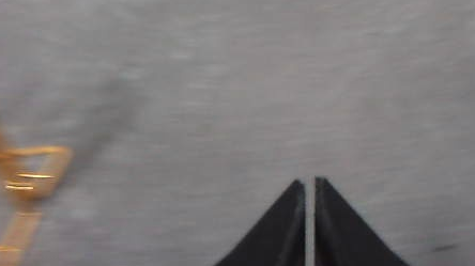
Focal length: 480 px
How far should you strafe to line up with the cupholder at (10, 178)?
A) 185 millimeters left
B) 185 millimeters right
-> A
What's the along-axis gap between the gripper tips and the cupholder at (10, 178)?
A) 256 millimeters
B) 155 millimeters
C) 94 millimeters
D) 422 millimeters
-> B
